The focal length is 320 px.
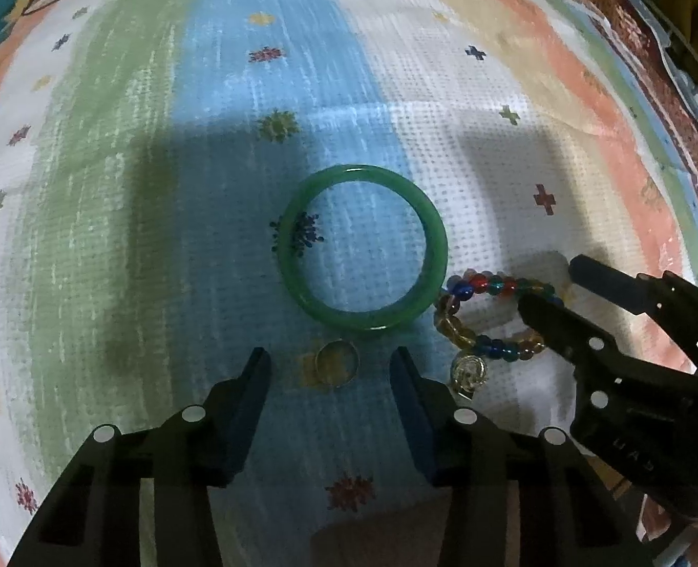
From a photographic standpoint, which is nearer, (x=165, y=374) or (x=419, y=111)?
(x=165, y=374)

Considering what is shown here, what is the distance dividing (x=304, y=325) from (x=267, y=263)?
3.0 cm

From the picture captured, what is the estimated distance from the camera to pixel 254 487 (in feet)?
0.344

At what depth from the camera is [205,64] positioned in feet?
0.452

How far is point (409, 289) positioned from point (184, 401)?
0.341 feet

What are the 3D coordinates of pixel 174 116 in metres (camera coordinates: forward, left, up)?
(0.129, 0.090, 0.087)

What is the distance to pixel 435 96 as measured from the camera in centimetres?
15.4

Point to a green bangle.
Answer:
[365,322]

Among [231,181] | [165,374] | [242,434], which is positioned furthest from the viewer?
[231,181]

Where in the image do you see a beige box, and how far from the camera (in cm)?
(401, 546), 11.0 cm

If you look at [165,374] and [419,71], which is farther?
[419,71]

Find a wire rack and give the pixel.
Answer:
(683,60)

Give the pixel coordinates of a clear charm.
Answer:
(468,372)

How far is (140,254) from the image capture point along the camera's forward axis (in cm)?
11.5

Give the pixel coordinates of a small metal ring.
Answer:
(336, 380)

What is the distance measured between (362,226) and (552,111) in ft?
0.609

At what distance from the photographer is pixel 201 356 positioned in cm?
11.3

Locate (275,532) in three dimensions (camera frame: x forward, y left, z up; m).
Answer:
(0.101, 0.029, -0.107)

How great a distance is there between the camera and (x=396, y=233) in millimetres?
135

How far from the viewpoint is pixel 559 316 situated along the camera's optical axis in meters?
0.111

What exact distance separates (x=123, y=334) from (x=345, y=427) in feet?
0.330

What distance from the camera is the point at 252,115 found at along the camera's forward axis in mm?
136

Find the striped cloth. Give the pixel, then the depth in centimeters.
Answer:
(121,198), 11.7 centimeters
